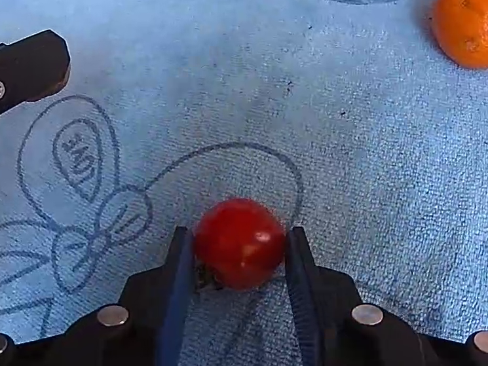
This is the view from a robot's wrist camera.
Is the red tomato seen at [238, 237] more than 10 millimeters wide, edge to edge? yes
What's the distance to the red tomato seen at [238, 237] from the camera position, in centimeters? 11.5
